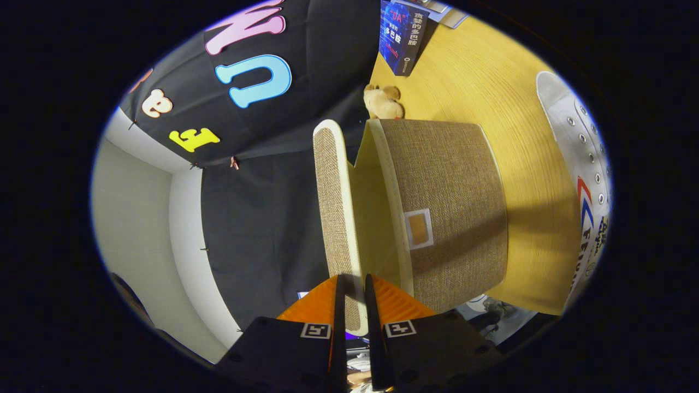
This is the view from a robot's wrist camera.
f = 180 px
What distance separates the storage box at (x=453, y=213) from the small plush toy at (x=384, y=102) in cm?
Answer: 44.2 centimeters.
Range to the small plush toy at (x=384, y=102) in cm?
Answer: 43.8 centimeters.
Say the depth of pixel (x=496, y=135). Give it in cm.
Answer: 17.2 centimeters.
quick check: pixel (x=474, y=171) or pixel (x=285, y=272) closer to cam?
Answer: Pixel (x=474, y=171).
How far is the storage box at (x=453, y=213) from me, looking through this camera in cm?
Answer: 16.7 centimeters.
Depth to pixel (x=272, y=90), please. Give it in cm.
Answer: 59.7 centimeters.
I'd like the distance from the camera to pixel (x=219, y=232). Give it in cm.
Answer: 101.2 centimeters.
